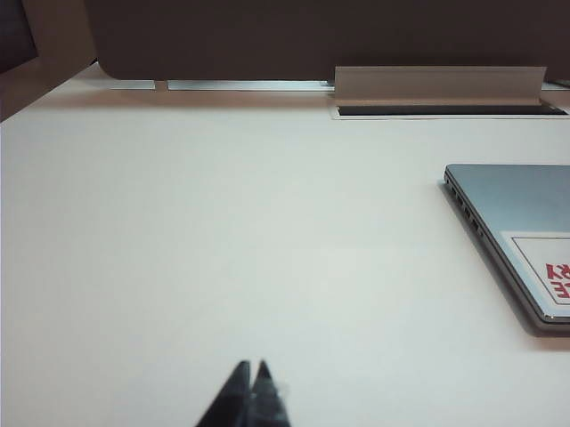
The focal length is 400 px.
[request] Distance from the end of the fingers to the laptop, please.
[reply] 36.6 centimetres away.
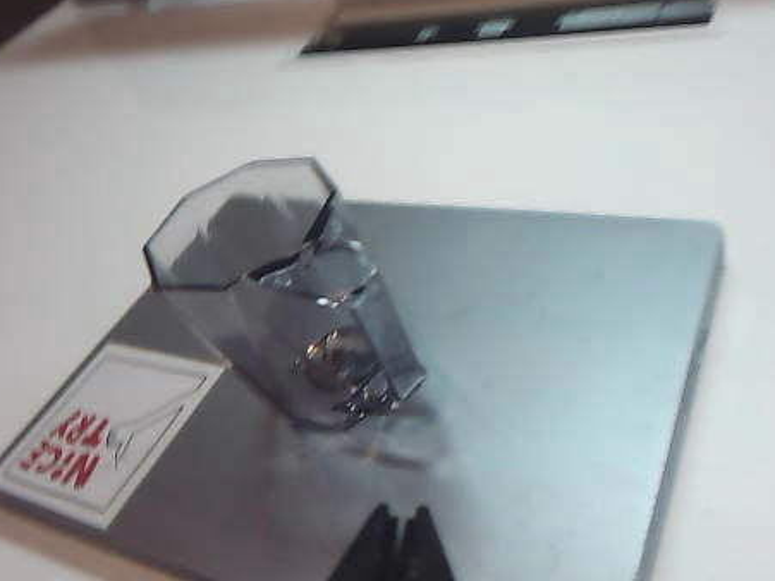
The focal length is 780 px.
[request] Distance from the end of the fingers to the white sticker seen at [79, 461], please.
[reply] 34.6 centimetres away.
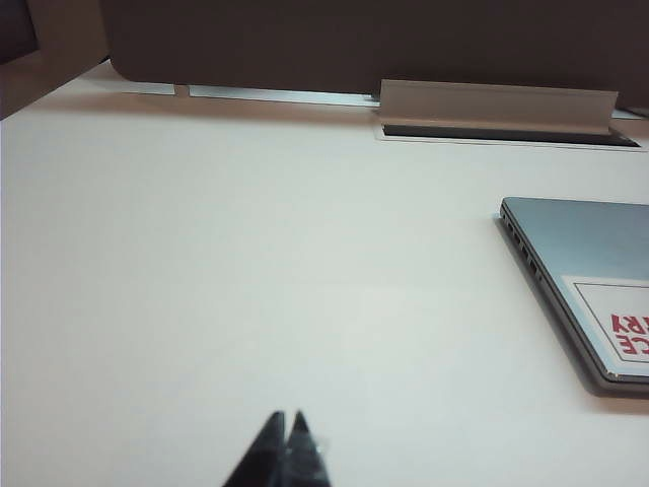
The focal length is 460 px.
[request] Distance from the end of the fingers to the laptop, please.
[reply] 36.5 centimetres away.
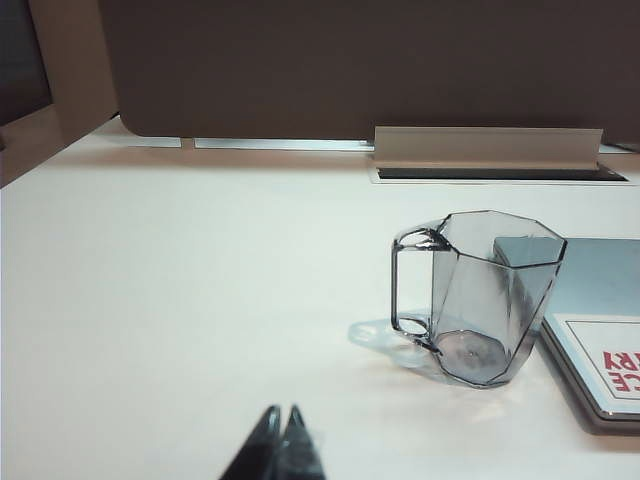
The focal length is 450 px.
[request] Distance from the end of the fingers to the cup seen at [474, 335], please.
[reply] 22.8 centimetres away.
